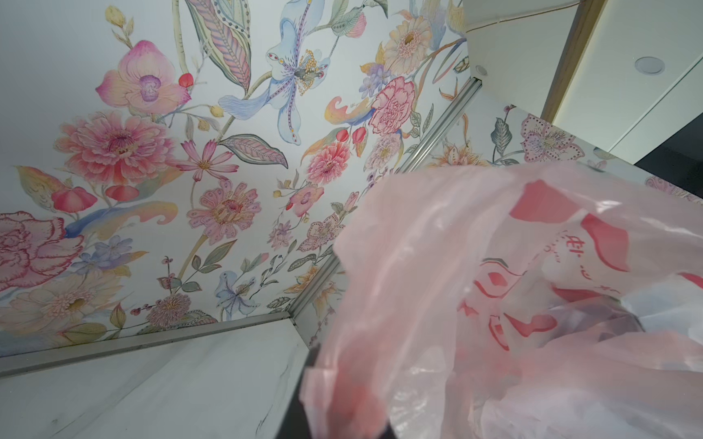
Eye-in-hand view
From the look of it, the point at x=350, y=191 is 0.803 m from the camera.
The z-distance from the camera to the point at x=182, y=150 is 0.403 m.
The distance from the camera to the point at x=286, y=217 is 0.683 m.
The point at x=168, y=34 lies at roughly 0.305 m from the camera.
